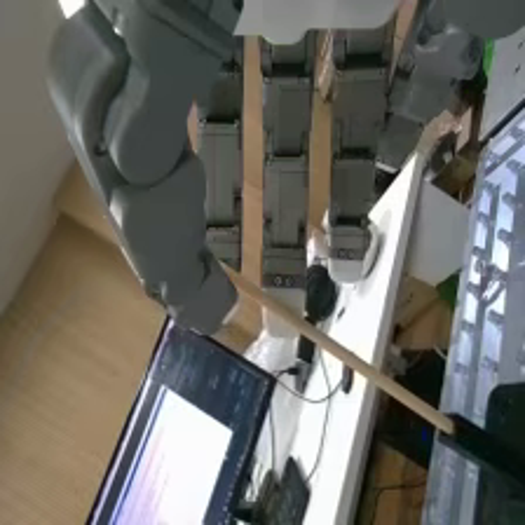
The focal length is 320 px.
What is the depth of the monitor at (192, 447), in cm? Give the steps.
Physical span ≈ 32.2 cm
Opposite edges: (126, 421), (246, 468)
Span in pixels = √((246 - 126)² + (468 - 421)²) = 129 px
Distance = focal length · physical span / span in pixels = 320 · 32.2 / 129 = 79.9 cm
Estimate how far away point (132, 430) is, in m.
0.819
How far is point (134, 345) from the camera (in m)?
2.395
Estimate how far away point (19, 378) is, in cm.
223.1
